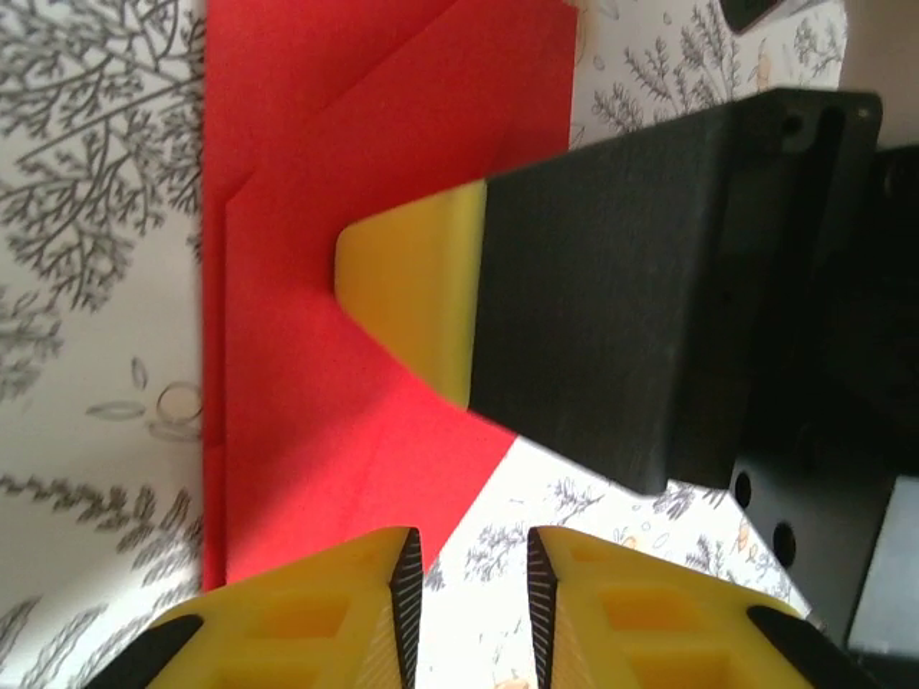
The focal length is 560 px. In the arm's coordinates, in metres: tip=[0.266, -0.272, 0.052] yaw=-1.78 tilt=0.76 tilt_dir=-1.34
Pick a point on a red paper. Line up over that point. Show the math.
Red paper: at (359, 111)
Where the gripper would land: (358, 483)
Error right in the picture ≈ 0.003 m
Error up in the picture ≈ 0.078 m
Picture right, in the arm's axes = (cos(yaw), sin(yaw)) = (cos(-1.78), sin(-1.78)) = (-0.208, -0.978)
Picture up, in the arm's axes = (-sin(yaw), cos(yaw)) = (0.978, -0.208)
Move = error right × picture right + error up × picture up = 0.003 × (-0.208, -0.978) + 0.078 × (0.978, -0.208) = (0.076, -0.019) m
Target = tip + move = (0.266, -0.272) + (0.076, -0.019) = (0.342, -0.291) m
Length of the move = √(0.076² + (-0.019)²) = 0.078 m
Lined up to begin with (within 0.02 m)? 0.078 ≥ 0.02, so no
